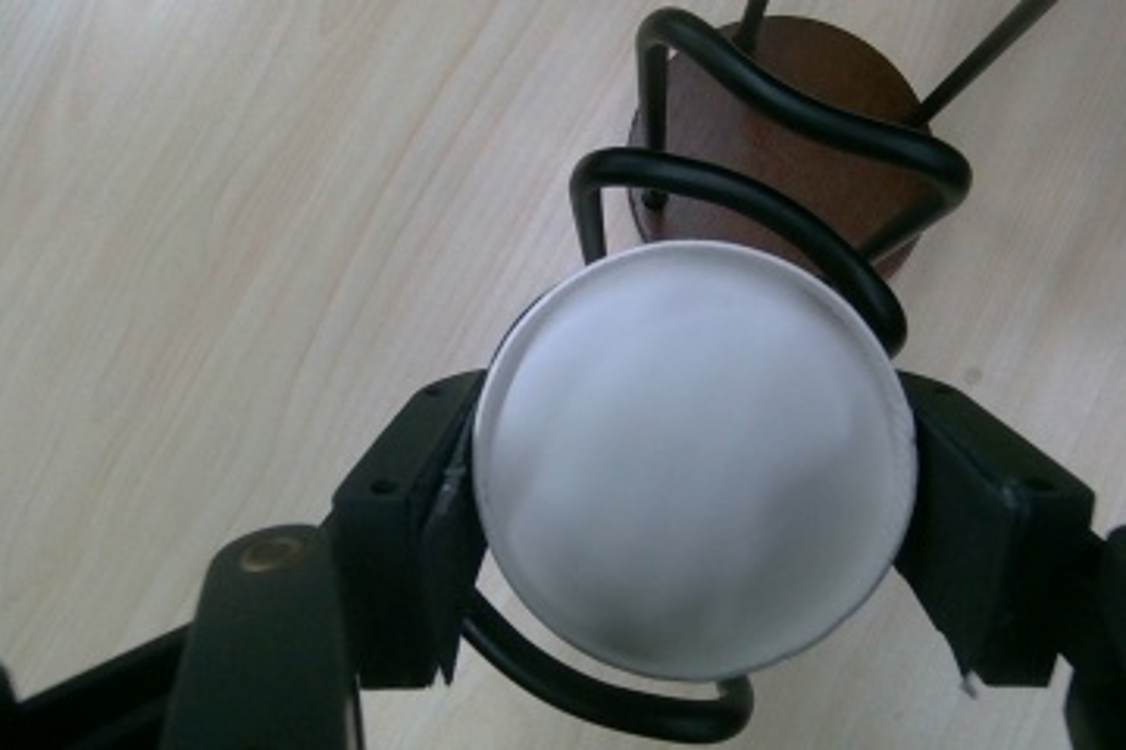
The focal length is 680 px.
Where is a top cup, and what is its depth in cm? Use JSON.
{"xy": [689, 517], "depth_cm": 8.3}
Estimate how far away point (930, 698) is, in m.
0.232
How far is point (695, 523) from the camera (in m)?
0.083
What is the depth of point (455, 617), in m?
0.079
